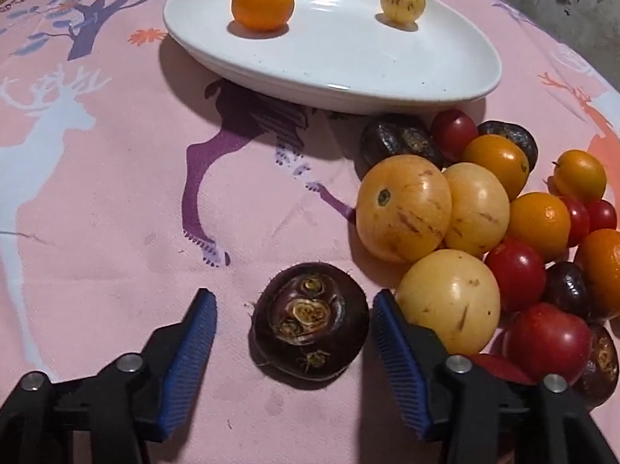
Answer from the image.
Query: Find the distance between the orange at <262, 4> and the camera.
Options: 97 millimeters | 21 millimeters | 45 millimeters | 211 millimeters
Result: 211 millimeters
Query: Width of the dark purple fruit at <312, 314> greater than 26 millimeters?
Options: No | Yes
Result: Yes
